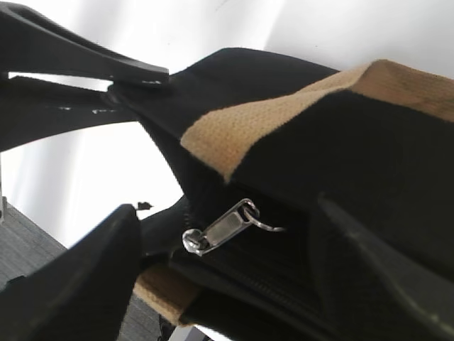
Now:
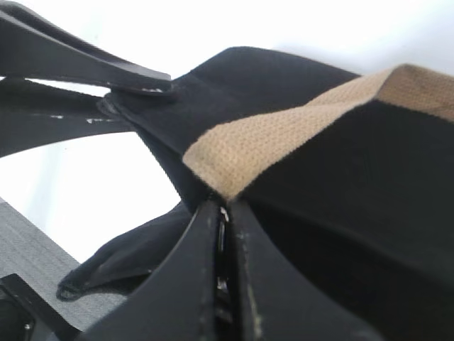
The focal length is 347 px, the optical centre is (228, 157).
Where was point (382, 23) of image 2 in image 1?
[367, 24]
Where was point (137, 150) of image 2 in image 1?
[138, 152]
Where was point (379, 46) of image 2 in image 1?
[364, 46]
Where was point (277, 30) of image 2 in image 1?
[268, 32]
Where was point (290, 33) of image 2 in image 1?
[280, 35]
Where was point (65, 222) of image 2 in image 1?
[69, 223]
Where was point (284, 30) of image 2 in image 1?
[274, 32]
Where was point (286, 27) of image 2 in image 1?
[277, 30]
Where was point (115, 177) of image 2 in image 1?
[117, 179]
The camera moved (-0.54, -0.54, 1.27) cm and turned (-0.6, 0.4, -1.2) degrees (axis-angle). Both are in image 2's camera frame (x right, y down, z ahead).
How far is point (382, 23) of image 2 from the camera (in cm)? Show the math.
Match in image 1: (367, 24)
Lens distortion: small
Corrected for the turn = (367, 24) rotated by (0.6, -0.4, 1.2) degrees = (368, 23)
Shift in x = 368 - 382 = -14 px
Pixels from centre = 368 - 228 = 140 px
Depth = (focal length × move right - pixels from centre × move ahead) / shift = (347 × (-0.54) - 140 × 1.27) / (-14) = (-187.38 - 177.8) / (-14) = -365.18 / (-14) = 26.1 cm
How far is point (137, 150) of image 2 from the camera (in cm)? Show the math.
Match in image 1: (138, 152)
Lens distortion: small
Corrected for the turn = (138, 152) rotated by (0.6, -0.4, 1.2) degrees = (136, 146)
Shift in y = 146 - 150 = -4 px, too small to triangulate
Depth ≈ 37.8 cm
